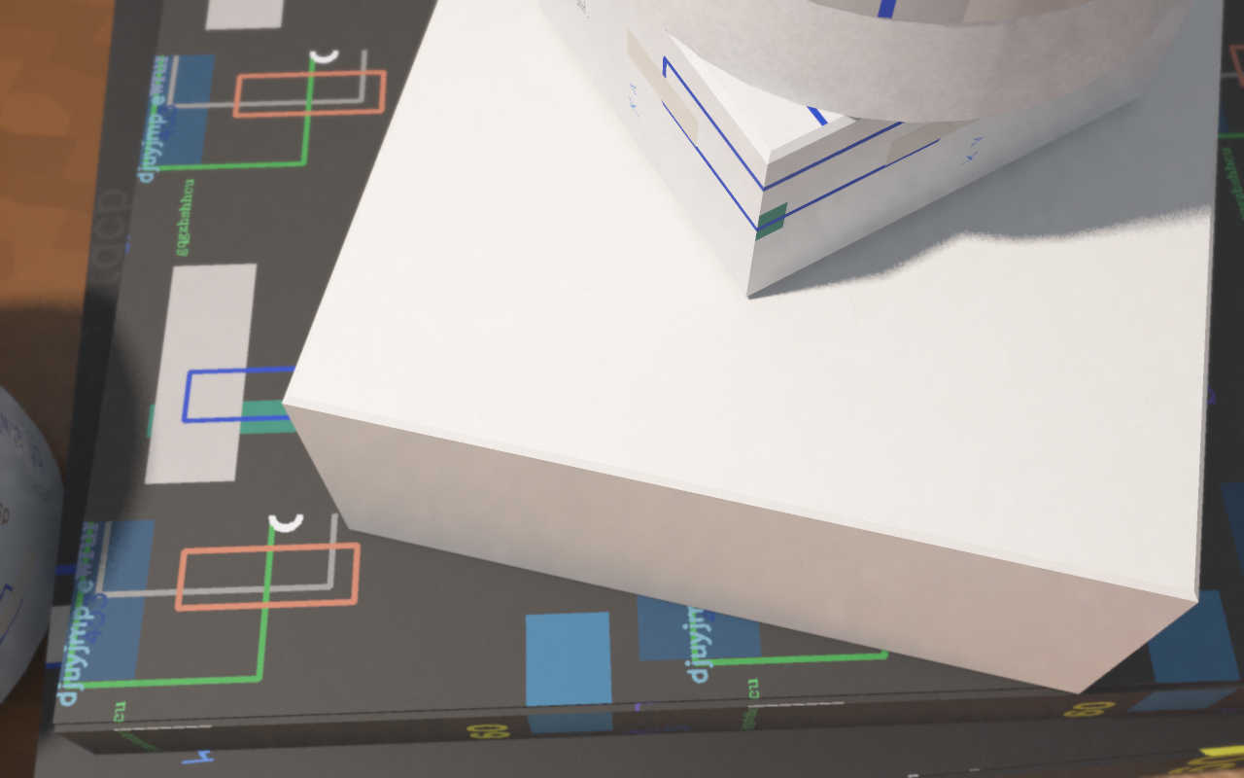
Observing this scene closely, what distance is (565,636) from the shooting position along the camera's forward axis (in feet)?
0.612

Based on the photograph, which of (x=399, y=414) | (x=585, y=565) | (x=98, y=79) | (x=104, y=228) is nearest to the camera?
(x=399, y=414)

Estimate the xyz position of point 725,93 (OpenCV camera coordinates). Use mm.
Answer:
(11, -31, 138)

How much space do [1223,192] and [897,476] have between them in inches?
4.23

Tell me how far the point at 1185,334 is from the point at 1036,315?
0.018 metres

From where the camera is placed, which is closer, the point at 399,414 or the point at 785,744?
the point at 399,414

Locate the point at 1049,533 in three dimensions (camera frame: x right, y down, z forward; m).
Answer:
(0.048, 0.016, 0.147)

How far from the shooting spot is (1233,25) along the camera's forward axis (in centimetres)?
23.6

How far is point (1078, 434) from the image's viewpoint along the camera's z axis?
152 mm

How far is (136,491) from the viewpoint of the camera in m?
0.196

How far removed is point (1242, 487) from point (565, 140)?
0.113 m

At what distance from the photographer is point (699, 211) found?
16.0 centimetres

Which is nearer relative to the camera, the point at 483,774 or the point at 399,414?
the point at 399,414

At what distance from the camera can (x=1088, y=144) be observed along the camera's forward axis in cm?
17.1

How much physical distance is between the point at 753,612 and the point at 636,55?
0.078 meters

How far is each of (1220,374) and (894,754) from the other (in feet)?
0.255

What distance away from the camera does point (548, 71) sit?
17.6cm

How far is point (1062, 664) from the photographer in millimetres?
173

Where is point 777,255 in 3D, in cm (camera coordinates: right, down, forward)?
(1.8, -1.6, 15.4)

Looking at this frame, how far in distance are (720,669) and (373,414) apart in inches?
2.52

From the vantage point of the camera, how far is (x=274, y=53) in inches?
9.19

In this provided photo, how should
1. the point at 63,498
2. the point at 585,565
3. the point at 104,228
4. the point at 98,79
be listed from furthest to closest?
the point at 98,79, the point at 104,228, the point at 63,498, the point at 585,565
